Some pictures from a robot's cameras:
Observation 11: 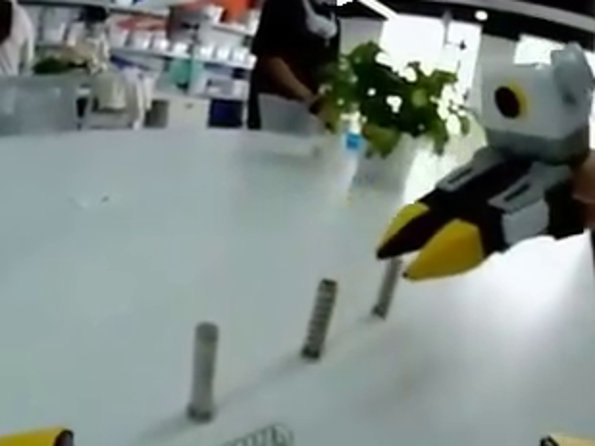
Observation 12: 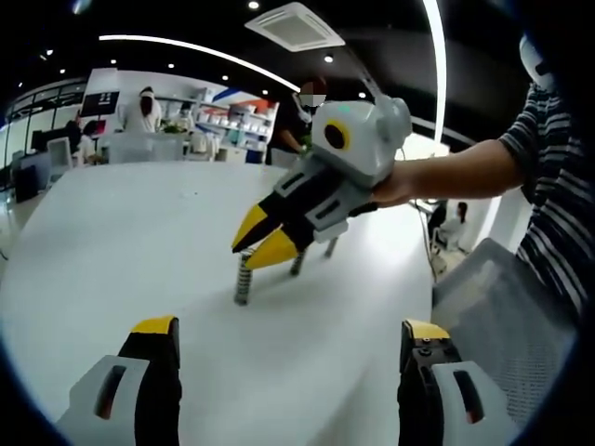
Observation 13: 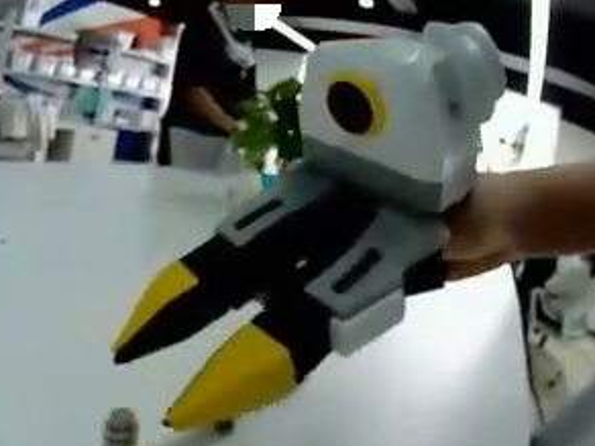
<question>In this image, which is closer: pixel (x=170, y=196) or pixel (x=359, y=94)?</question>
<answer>Pixel (x=359, y=94).</answer>
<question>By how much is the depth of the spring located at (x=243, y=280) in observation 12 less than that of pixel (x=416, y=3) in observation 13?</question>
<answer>401.3cm.</answer>
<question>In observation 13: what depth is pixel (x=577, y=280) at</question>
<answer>271.6cm.</answer>
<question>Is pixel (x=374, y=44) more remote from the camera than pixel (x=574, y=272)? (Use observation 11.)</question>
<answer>Yep.</answer>
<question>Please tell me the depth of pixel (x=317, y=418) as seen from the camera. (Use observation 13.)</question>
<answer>29.2cm.</answer>
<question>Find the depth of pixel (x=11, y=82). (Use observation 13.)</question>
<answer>390.1cm.</answer>
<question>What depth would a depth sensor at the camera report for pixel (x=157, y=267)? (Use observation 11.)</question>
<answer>36.0cm.</answer>
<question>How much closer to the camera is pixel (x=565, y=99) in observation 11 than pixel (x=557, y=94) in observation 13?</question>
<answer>401.7cm.</answer>
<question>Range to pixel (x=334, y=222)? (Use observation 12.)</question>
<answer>16.5cm.</answer>
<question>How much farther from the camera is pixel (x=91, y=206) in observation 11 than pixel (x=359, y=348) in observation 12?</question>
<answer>30.2cm.</answer>
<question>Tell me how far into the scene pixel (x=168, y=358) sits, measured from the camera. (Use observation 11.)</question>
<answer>24.5cm.</answer>
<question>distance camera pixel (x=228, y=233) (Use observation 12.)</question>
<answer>33.7cm.</answer>
